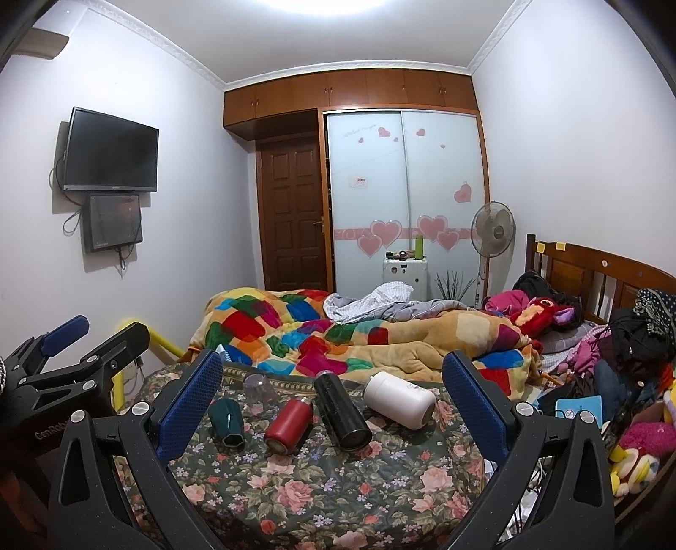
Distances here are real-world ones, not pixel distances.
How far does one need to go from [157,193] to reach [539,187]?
8.256ft

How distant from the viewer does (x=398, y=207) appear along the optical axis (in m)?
2.199

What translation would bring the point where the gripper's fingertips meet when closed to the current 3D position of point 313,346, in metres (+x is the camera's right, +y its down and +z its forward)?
(-0.056, 0.197, 0.761)

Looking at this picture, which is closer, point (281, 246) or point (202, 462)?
point (202, 462)

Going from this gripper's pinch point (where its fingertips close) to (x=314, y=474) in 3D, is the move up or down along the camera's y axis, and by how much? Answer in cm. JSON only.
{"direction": "down", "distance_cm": 29.2}

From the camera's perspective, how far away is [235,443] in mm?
404

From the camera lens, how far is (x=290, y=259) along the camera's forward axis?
307.1 centimetres

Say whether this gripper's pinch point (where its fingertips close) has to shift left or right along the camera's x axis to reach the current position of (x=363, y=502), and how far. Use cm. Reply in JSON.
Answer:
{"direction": "right", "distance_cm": 5.0}

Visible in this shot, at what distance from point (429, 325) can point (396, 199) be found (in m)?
1.607

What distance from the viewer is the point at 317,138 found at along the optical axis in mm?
2704

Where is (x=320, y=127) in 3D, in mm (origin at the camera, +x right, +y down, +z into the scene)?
(-83, -1379, 2086)

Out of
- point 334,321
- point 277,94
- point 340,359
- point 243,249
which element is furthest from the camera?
point 243,249

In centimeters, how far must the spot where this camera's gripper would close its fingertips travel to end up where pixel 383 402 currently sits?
39.1

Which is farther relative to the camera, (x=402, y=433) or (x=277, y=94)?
(x=277, y=94)

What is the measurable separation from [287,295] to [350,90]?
1.954 meters

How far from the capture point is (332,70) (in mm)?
1911

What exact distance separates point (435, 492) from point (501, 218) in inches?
74.11

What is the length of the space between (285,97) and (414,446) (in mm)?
2693

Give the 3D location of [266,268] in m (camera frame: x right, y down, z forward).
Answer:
(-0.773, -0.137, 3.136)

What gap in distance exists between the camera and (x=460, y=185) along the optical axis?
6.730 ft

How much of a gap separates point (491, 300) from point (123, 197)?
2.209 m

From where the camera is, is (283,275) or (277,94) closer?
(277,94)

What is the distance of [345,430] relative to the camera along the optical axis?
39.0 centimetres

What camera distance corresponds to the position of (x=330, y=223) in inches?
90.49

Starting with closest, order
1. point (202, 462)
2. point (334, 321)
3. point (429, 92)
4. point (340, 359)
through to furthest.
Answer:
point (202, 462) → point (340, 359) → point (334, 321) → point (429, 92)

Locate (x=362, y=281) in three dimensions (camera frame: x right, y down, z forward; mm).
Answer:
(305, 13, 2394)

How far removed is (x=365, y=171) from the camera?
2172mm
